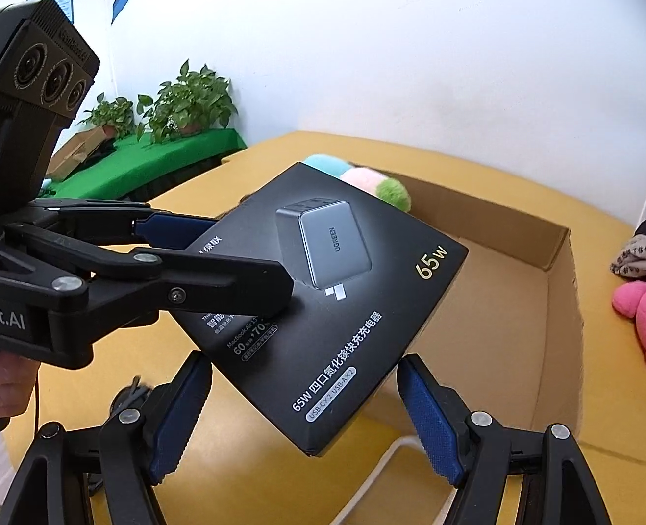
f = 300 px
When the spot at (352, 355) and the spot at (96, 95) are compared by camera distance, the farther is the spot at (96, 95).
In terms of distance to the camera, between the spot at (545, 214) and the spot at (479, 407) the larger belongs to the spot at (545, 214).
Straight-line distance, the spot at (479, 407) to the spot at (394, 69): 91.8 cm.
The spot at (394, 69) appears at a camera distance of 77.7 cm.
